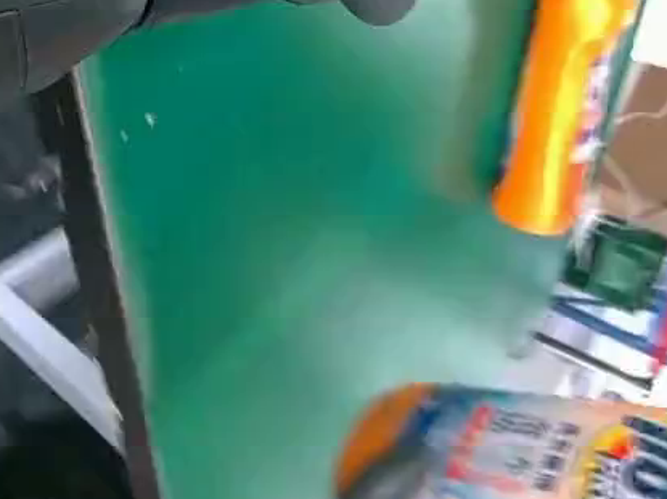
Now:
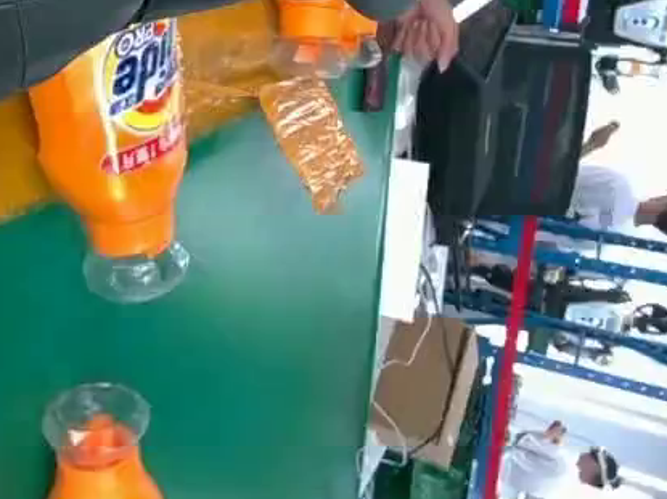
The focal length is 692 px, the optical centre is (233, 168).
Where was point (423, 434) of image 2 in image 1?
[660, 197]
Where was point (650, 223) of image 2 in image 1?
out of view
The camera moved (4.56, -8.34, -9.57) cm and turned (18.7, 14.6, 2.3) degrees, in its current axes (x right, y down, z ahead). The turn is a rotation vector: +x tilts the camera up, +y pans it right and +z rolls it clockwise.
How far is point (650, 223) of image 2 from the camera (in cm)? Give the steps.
Same point in image 1: out of view, so can't triangulate
Depth by eye ≈ 288.9 cm
